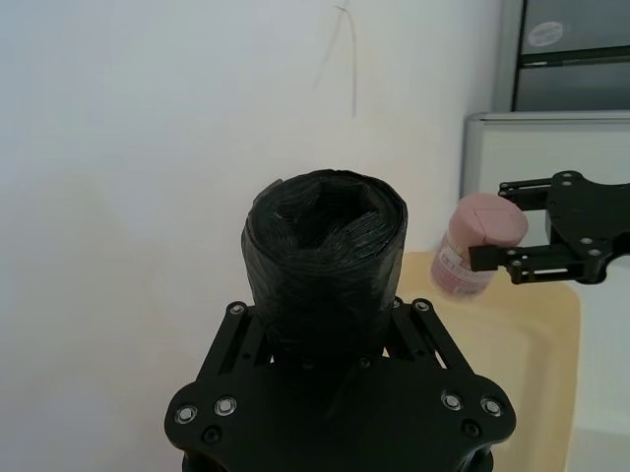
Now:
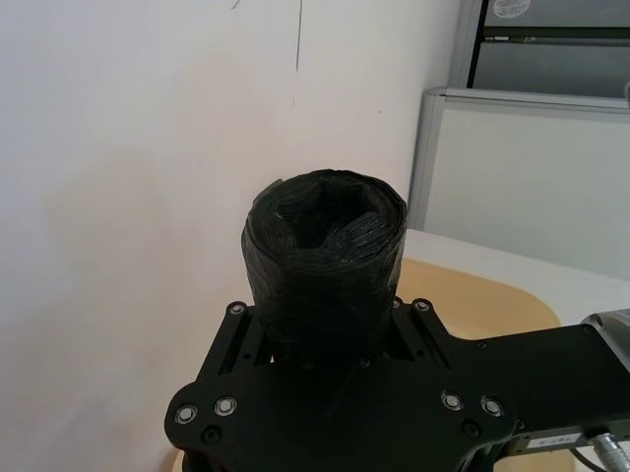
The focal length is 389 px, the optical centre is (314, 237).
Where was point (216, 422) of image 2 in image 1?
on the gripper
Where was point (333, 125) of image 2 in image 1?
[381, 158]
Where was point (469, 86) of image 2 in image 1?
[511, 110]
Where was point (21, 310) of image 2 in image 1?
[204, 276]
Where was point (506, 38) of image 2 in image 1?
[544, 63]
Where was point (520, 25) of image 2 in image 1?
[556, 50]
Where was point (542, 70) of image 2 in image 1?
[583, 88]
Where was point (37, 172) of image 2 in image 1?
[213, 201]
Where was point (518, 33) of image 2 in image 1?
[555, 58]
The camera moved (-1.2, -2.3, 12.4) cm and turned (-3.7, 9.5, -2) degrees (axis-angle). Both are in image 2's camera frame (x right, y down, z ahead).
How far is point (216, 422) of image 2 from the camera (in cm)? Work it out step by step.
In image 1: it moves with the camera, so can't triangulate
Depth by eye ≈ 10.9 cm
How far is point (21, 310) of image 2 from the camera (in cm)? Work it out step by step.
In image 1: (204, 276)
Lens distortion: small
With the camera's turn undone = (204, 276) rotated by (3.7, -9.5, 2) degrees = (130, 247)
Disparity in x = 130 − 21 = 109 px
Pixels from centre = 130 − 314 = -184 px
Depth = (focal length × move right − pixels from centre × move ahead) ÷ disparity = (389 × (-1.2) − (-184) × 12.4) ÷ 109 = (-466.8 − (-2281.6)) ÷ 109 = 1814.8 ÷ 109 = 16.6 cm
